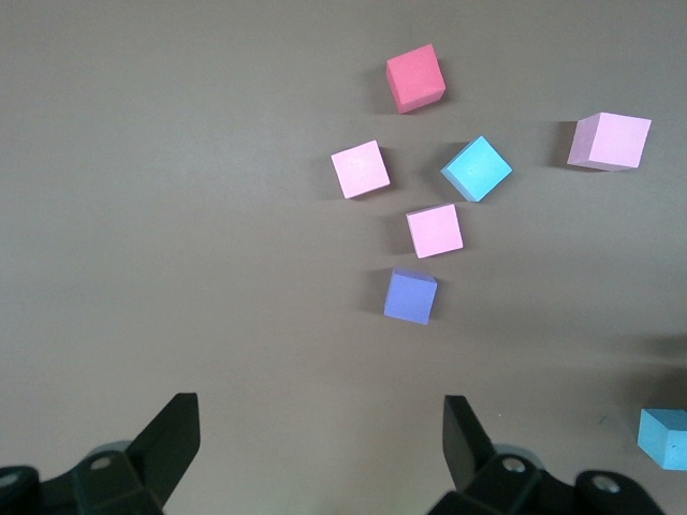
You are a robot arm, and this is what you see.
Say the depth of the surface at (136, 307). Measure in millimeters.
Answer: Approximately 672 mm.
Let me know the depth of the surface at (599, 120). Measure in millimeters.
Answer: Approximately 518 mm.
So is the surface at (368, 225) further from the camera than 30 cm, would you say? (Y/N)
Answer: Y.
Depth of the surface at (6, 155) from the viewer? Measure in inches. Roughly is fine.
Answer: Approximately 26 in.
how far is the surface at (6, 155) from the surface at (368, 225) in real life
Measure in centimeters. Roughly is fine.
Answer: Approximately 58 cm.
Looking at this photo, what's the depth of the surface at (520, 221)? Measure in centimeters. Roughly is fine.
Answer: Approximately 60 cm.
